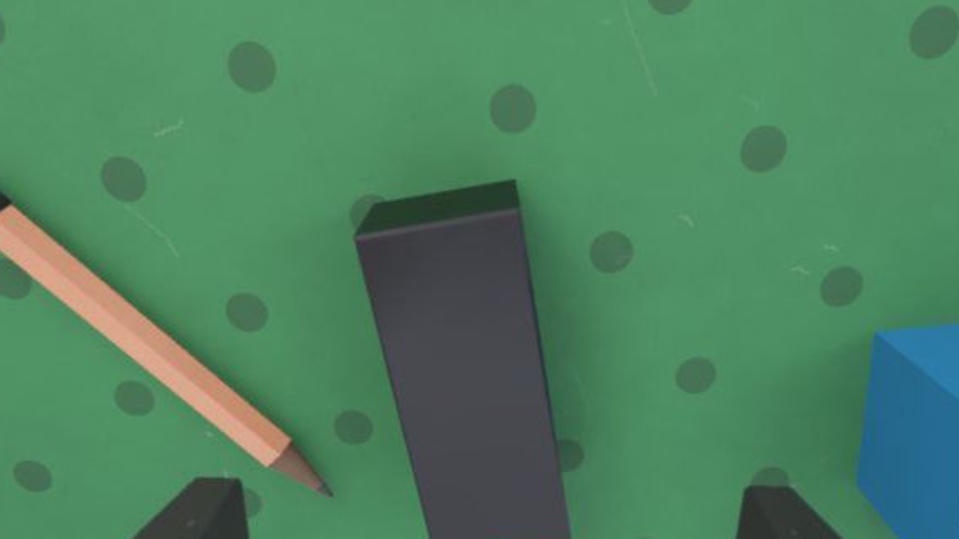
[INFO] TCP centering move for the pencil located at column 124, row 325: Left: 7.1 centimetres, up: 0.7 centimetres
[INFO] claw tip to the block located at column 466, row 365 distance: 3.7 centimetres
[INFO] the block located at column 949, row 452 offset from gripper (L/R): Right: 7.9 centimetres
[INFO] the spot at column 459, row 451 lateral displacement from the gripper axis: Left: 0.6 centimetres
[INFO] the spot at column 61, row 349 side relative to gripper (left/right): Left
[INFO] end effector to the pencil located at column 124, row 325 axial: 5.2 centimetres
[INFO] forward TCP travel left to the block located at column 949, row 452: 3.2 centimetres
